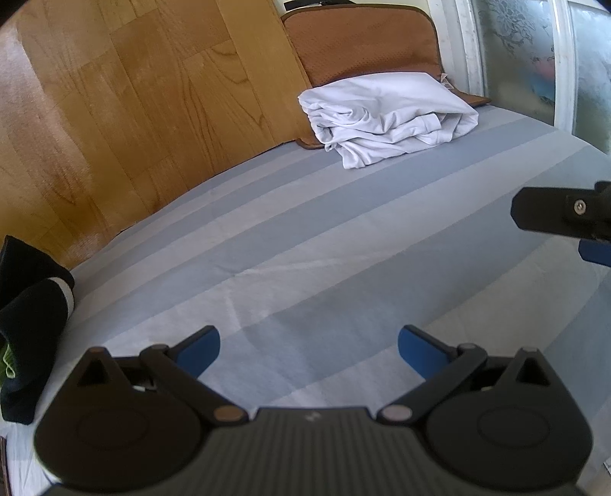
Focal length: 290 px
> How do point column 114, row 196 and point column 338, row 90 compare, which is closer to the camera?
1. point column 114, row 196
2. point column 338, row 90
2.
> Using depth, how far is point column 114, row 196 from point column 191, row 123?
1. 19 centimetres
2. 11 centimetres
1.
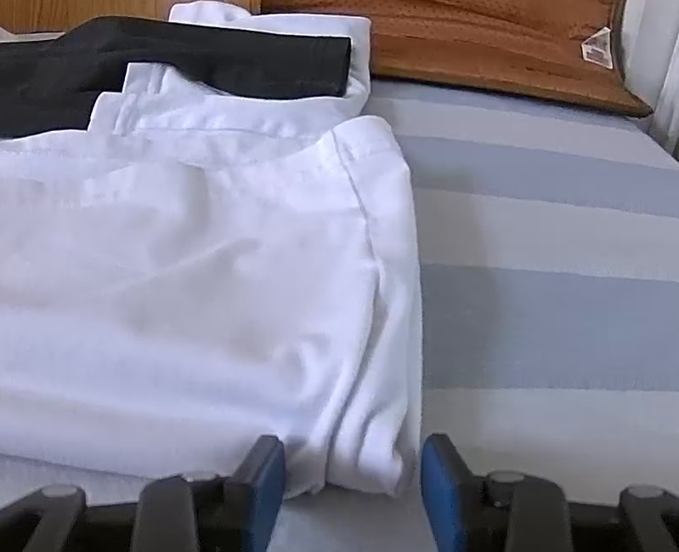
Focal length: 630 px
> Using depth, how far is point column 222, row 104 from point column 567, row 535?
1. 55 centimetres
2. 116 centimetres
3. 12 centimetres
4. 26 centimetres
4.
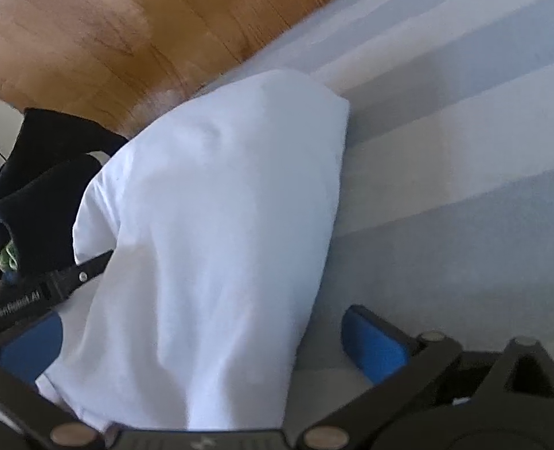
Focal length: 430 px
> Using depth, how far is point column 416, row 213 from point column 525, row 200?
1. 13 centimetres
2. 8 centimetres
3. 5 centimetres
3.
